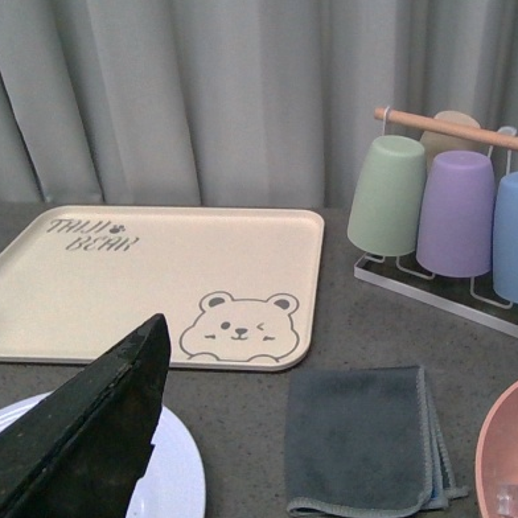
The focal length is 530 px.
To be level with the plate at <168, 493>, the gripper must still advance 13.7 centimeters.
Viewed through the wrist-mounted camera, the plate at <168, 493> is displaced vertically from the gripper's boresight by 28.0 centimeters down.
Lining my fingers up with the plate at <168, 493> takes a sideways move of 12.1 centimeters left.
